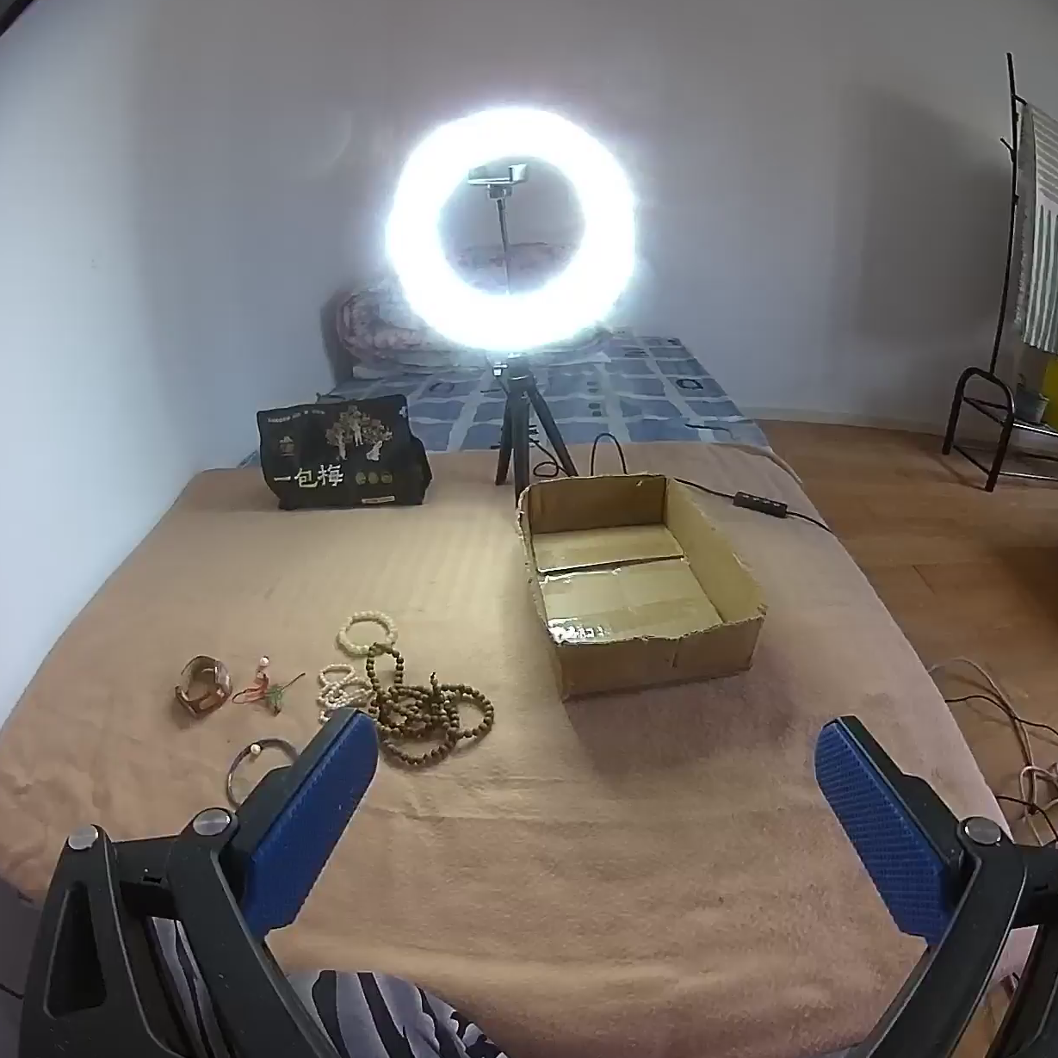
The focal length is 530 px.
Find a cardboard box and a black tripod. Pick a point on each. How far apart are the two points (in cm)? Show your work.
Cardboard box: pixel (641, 595), depth: about 50.1 cm
Black tripod: pixel (522, 392), depth: about 59.2 cm
Gap across the image: about 26.0 cm
Depth gap = 59.2 - 50.1 = 9.1 cm
Distance = sqrt(gap across the image^2 + depth gap^2) = sqrt(26.0^2 + 9.1^2) = 27.5 cm
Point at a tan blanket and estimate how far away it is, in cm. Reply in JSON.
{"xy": [632, 882], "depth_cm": 27.5}
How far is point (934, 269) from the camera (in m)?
1.525
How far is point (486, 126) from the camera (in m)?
0.394
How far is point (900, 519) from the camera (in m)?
1.292
